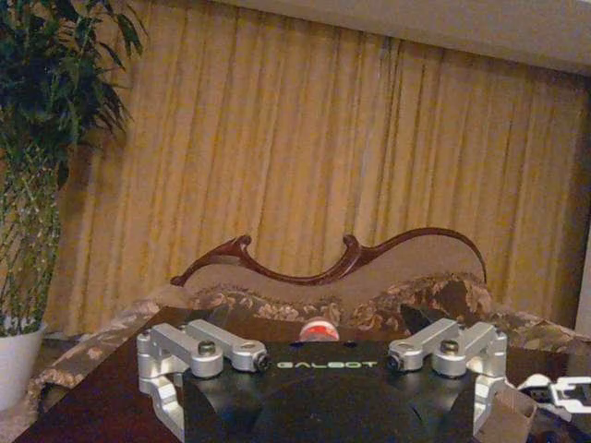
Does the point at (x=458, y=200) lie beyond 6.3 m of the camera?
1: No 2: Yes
1: No
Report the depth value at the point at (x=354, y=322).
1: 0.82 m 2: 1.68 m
2: 1.68 m
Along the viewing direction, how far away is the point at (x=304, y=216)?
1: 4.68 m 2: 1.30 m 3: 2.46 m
3: 2.46 m
